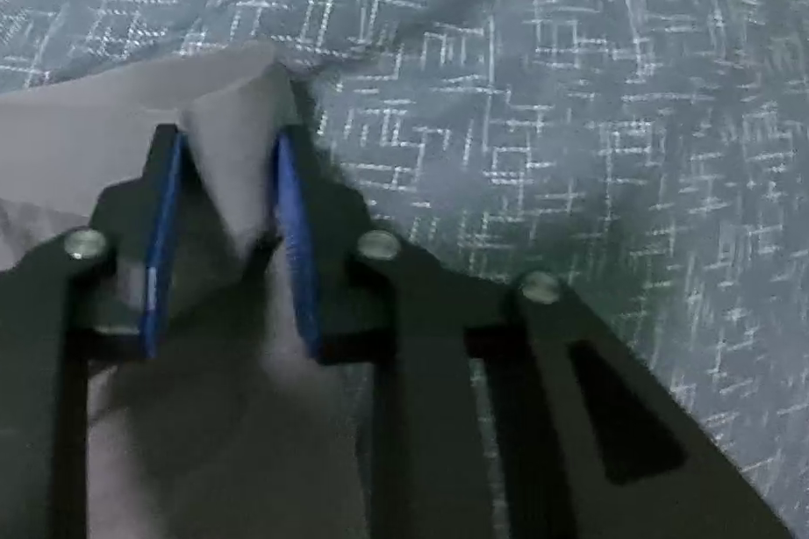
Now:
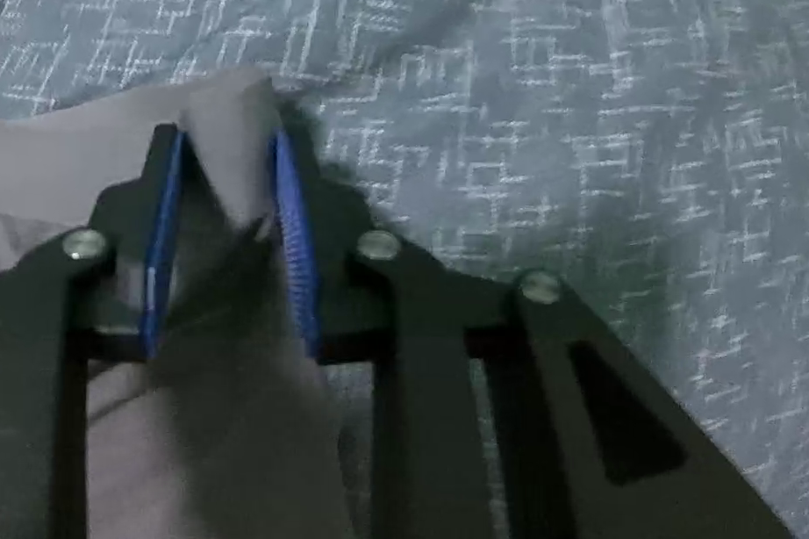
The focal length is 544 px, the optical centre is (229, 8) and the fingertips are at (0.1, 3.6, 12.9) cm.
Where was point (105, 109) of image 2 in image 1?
[105, 86]
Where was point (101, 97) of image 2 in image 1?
[101, 70]
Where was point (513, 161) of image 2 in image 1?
[539, 146]
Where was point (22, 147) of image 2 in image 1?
[14, 126]
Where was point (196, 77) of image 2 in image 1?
[207, 50]
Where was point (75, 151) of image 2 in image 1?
[71, 131]
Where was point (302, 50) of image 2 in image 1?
[320, 24]
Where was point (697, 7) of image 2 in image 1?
out of view
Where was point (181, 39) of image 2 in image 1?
[188, 9]
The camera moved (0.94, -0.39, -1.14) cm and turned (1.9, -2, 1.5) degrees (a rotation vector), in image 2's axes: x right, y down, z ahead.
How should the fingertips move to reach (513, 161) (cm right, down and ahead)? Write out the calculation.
In image 1: (539, 146)
Lens distortion: too large to triangulate
Estimated depth ≈ 13.5 cm
Right of the camera ≈ 8.1 cm
Down from the camera ≈ 4.3 cm
From the fingertips = (right, down, depth) - fingertips = (8.1, 4.3, 13.5) - (0.1, 3.6, 12.9) = (8.0, 0.7, 0.6) cm
Between the fingers? no
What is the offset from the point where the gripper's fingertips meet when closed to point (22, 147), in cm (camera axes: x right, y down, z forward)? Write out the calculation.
In image 1: (14, 126)
Lens distortion: too large to triangulate
Estimated depth ≈ 15.7 cm
Right of the camera ≈ -6.5 cm
Down from the camera ≈ 4.3 cm
From the fingertips = (right, down, depth) - fingertips = (-6.5, 4.3, 15.7) - (0.1, 3.6, 12.9) = (-6.6, 0.7, 2.8) cm
Between the fingers? no
